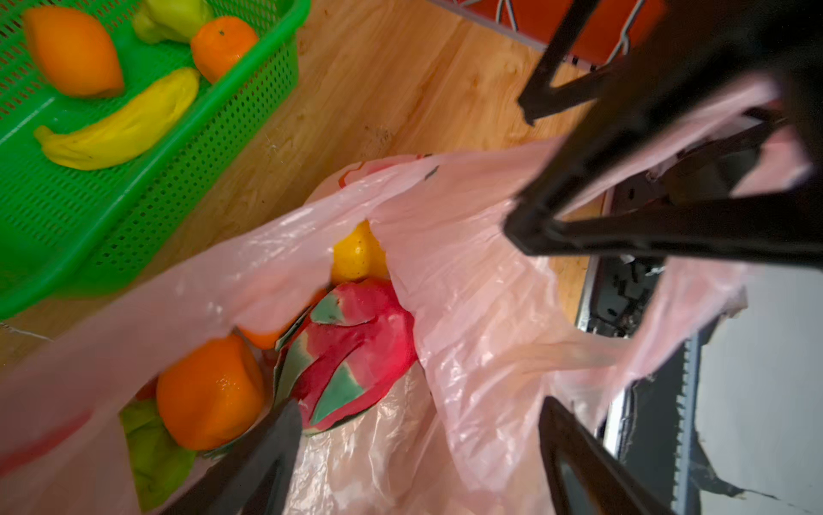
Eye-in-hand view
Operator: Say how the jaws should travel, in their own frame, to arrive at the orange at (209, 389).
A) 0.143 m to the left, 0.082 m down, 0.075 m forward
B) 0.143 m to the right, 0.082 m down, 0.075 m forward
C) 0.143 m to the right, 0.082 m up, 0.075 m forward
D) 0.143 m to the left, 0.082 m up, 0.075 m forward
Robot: A) 0.143 m to the left, 0.082 m down, 0.075 m forward
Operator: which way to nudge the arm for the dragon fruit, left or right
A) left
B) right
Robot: A) left
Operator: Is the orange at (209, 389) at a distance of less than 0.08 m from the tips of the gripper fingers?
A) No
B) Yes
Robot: A) No
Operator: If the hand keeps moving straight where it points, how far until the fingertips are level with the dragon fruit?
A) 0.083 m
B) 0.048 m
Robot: A) 0.083 m
